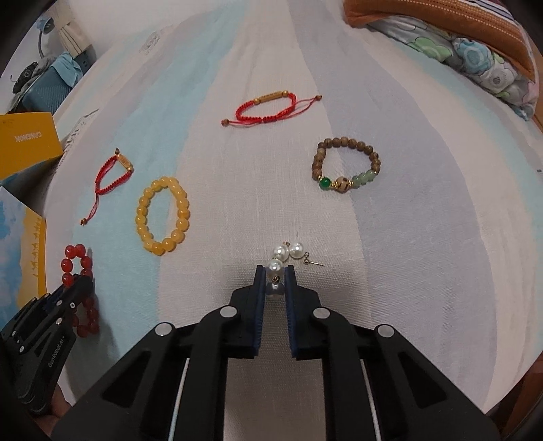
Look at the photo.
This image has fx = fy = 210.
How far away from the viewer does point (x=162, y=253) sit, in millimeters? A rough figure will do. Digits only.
144
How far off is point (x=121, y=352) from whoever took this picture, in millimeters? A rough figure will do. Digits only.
114
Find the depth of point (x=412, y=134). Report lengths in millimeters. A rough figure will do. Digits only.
185
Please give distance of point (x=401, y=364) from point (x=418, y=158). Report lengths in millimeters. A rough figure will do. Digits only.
197
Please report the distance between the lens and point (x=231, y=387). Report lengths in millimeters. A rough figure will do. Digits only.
106
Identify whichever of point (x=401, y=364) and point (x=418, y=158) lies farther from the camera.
point (x=418, y=158)
